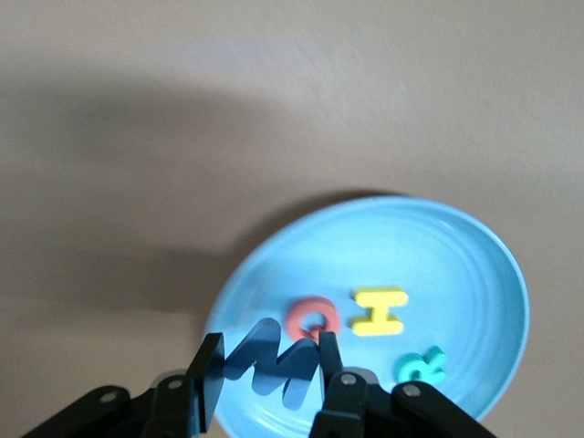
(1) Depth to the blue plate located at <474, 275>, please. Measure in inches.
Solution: 8.6
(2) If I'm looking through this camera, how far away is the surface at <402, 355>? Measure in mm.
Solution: 236
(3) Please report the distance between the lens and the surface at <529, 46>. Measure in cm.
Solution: 18.7
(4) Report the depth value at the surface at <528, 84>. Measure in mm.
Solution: 194
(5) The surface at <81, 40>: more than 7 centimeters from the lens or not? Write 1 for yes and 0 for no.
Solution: 1
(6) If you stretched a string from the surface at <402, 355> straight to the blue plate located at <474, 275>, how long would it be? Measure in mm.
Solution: 71
